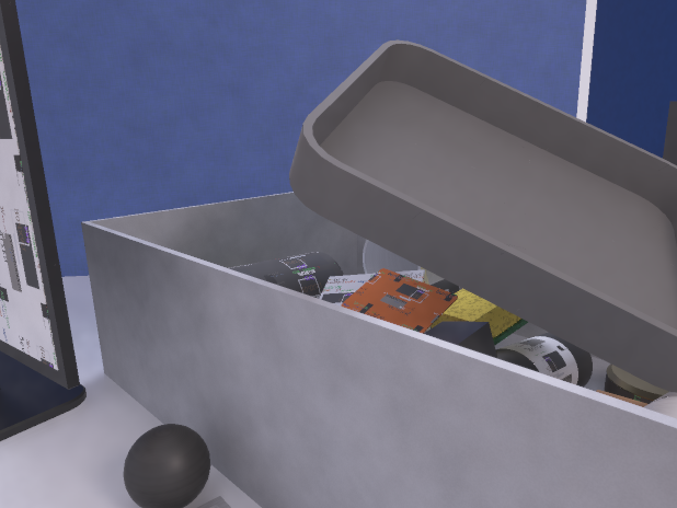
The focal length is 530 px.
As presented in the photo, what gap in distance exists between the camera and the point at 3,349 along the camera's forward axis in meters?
0.399

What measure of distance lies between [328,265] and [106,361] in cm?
26.1

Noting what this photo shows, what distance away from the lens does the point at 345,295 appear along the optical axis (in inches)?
19.06

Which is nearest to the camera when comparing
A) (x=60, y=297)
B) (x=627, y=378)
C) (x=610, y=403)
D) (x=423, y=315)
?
(x=610, y=403)

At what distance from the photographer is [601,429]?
0.179 metres

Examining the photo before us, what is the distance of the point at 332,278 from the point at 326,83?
0.511 metres

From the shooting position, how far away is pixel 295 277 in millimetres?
517

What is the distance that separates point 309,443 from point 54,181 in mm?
806

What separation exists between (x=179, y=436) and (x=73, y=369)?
8.3cm

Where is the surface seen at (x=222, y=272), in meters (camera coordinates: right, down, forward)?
(-0.076, 0.012, 0.347)

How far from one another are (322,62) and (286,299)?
69.9 centimetres

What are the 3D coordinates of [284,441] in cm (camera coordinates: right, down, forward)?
(-3.4, 11.9, 33.2)

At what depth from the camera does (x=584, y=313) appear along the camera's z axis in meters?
0.312

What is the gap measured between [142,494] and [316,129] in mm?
269

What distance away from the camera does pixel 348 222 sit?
33.9cm

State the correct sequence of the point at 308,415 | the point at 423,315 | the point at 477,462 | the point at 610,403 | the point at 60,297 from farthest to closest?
1. the point at 423,315
2. the point at 60,297
3. the point at 308,415
4. the point at 477,462
5. the point at 610,403

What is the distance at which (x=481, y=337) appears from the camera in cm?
37.0

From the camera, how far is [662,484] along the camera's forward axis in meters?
0.168

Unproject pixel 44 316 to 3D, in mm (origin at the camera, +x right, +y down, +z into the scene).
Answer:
(-189, 40, 338)

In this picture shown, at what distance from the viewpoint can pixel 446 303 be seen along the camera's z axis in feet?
1.310

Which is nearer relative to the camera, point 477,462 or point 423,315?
point 477,462

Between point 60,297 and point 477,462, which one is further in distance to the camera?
point 60,297
